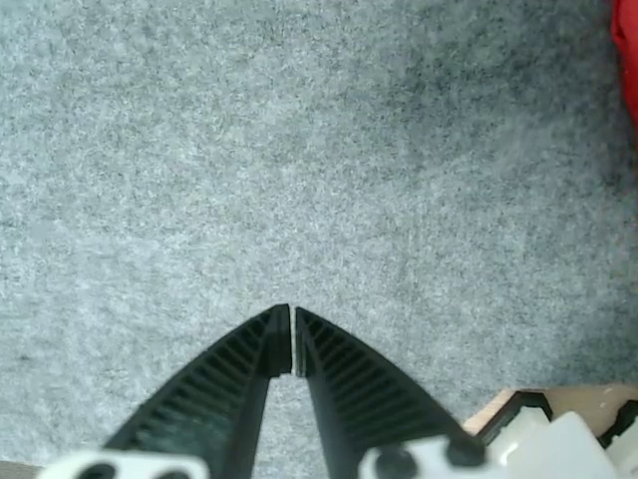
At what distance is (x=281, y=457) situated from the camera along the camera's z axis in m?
0.259

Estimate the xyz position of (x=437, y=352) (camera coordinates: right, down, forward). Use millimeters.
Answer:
(61, 57, 229)

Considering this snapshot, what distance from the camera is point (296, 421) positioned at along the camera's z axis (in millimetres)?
252

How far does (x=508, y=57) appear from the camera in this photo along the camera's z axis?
190mm

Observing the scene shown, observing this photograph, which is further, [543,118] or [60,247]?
[60,247]

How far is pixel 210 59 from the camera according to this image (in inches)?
8.07

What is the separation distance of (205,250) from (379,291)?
0.091 meters

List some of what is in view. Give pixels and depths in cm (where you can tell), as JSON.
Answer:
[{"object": "red shirt", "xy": [628, 51]}, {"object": "bare grey tabletop", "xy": [300, 150], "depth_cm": 21.1}]

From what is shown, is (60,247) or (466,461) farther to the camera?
(60,247)

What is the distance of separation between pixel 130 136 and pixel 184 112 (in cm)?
3.1

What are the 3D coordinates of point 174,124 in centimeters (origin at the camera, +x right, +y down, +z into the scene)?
(-6.8, -5.5, 21.5)

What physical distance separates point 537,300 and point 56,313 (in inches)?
9.96

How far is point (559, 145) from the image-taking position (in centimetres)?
19.7

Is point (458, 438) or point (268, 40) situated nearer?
point (458, 438)

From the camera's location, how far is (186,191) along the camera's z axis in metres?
0.223

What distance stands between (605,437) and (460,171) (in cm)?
16.2

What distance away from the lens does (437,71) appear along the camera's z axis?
0.639ft

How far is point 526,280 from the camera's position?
0.214 metres
